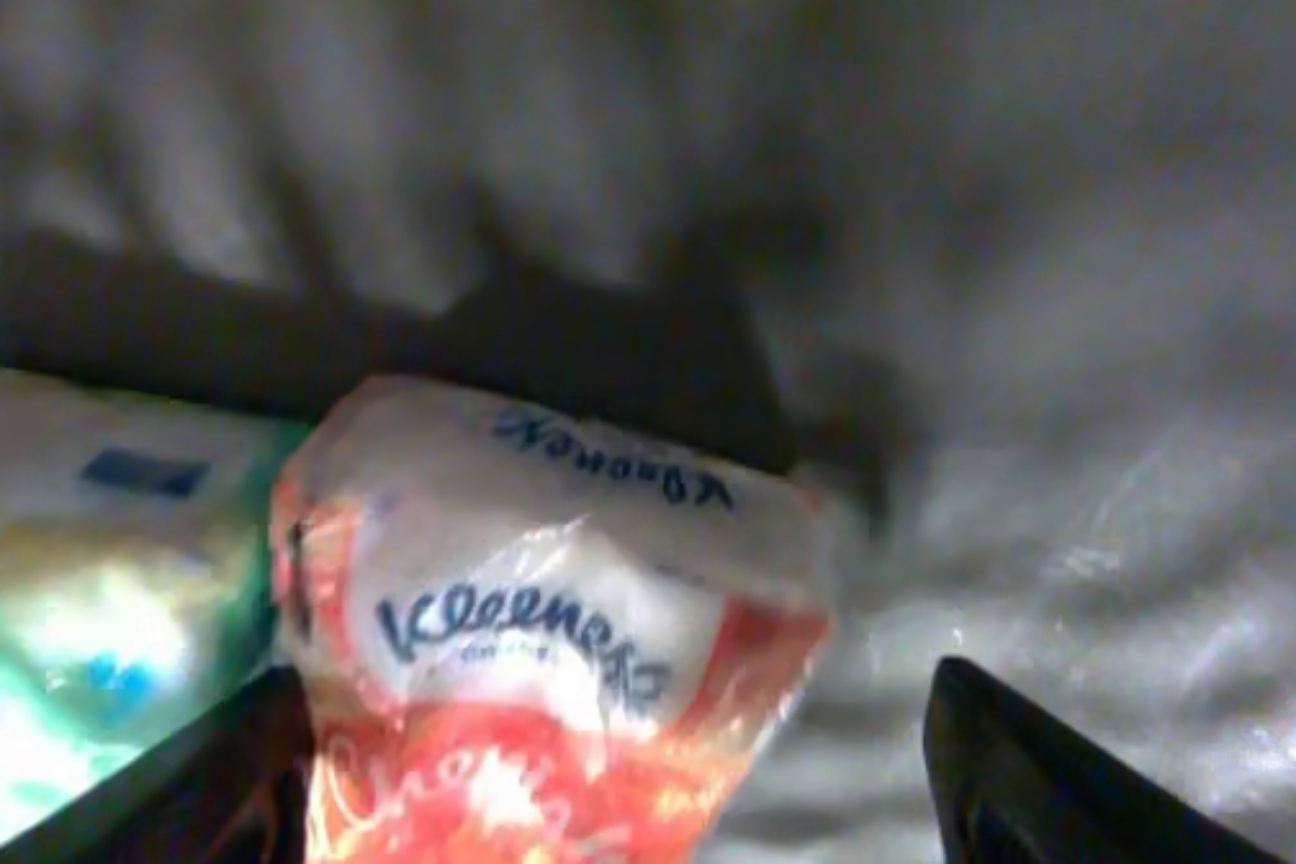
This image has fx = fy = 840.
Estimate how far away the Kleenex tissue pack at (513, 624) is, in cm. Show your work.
Physical size ≈ 5.4 cm
Edges: (286, 624), (831, 624)
Apparent size = 831 - 286 = 545 px
Depth = focal length · physical size / apparent size = 840 · 5.4 / 545 = 8.3 cm
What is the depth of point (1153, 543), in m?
0.095
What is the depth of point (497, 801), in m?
0.082
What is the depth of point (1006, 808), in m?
0.073
